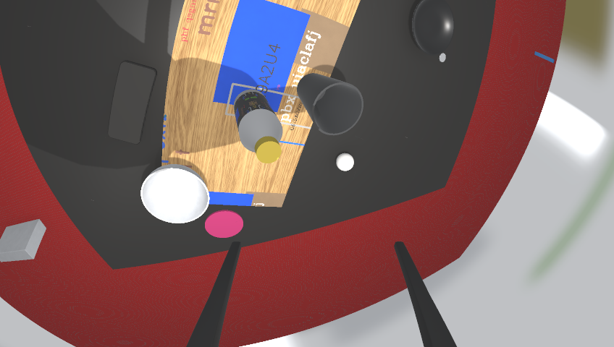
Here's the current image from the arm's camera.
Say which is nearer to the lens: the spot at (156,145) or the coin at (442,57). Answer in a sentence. Comparing how far the spot at (156,145) and the coin at (442,57) are from the camera, the nearer is the spot at (156,145).
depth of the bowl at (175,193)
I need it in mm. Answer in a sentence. The distance from the camera to the bowl at (175,193) is 437 mm.
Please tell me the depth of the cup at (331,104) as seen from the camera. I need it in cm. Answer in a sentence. From the viewpoint of this photo, the cup at (331,104) is 40.4 cm away.
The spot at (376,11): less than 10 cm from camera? no
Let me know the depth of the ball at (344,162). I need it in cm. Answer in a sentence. The depth of the ball at (344,162) is 50.4 cm.
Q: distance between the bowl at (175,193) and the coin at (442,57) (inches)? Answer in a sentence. The estimated distance from the coin at (442,57) to the bowl at (175,193) is 26.6 in.
